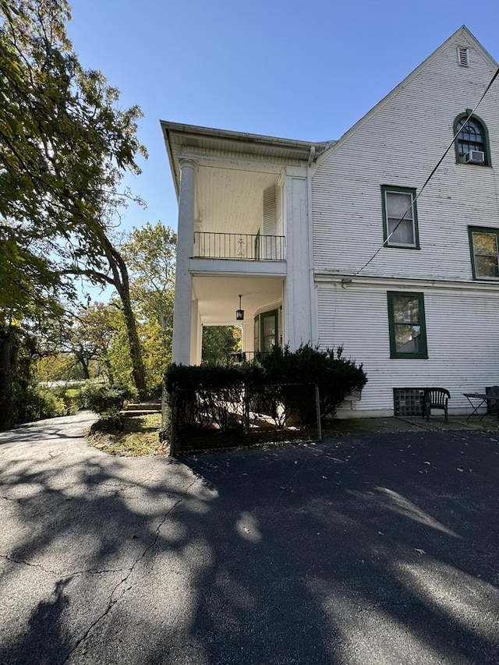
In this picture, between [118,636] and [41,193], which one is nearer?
[118,636]

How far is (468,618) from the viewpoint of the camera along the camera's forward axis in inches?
78.4

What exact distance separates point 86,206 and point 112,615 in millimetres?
4252

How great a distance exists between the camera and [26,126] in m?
3.04

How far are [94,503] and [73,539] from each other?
766 mm

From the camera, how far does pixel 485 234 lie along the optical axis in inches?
385

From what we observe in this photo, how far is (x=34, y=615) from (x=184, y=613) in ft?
3.19

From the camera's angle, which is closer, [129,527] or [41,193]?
[129,527]

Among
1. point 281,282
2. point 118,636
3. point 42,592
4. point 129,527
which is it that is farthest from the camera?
point 281,282

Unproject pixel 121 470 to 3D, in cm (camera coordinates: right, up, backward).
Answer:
(-195, -210, -479)

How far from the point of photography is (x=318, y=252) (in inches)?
347

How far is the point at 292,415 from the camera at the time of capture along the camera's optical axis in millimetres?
6777

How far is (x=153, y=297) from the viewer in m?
22.2

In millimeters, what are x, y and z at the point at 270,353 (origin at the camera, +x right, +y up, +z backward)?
(457, -466, -6977)

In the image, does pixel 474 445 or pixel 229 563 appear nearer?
pixel 229 563

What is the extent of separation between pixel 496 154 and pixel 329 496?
39.9 ft

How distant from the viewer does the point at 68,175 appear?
143 inches

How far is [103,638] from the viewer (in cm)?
187

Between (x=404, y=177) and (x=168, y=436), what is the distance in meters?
9.80

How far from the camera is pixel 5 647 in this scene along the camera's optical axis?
181cm

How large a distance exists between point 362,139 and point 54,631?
11756 mm

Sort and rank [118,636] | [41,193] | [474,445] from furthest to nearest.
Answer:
1. [474,445]
2. [41,193]
3. [118,636]

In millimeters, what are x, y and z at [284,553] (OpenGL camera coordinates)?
(300, -1906, -2723)
